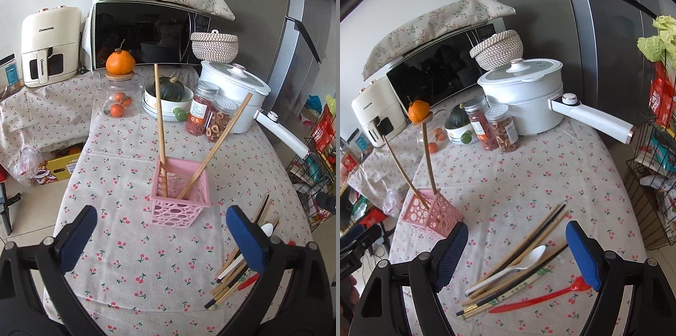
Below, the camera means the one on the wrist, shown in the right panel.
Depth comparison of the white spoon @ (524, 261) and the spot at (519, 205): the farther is the spot at (519, 205).
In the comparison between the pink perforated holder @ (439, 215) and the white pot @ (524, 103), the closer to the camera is the pink perforated holder.
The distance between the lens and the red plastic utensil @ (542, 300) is 179 millimeters.
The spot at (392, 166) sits 625 millimeters from the camera.
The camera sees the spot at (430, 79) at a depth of 492 millimeters.
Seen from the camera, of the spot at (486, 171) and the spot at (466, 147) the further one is the spot at (466, 147).
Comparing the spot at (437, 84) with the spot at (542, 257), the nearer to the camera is the spot at (542, 257).
